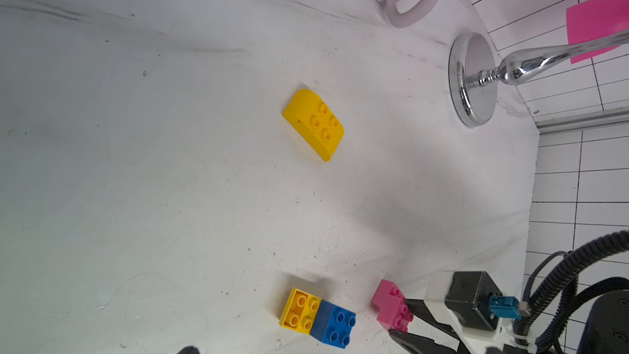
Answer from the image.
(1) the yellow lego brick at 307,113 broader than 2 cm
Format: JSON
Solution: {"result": true}
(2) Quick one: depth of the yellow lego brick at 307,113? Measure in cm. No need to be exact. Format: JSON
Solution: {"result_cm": 26}
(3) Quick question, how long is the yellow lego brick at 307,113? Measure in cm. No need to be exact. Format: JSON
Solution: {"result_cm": 6}
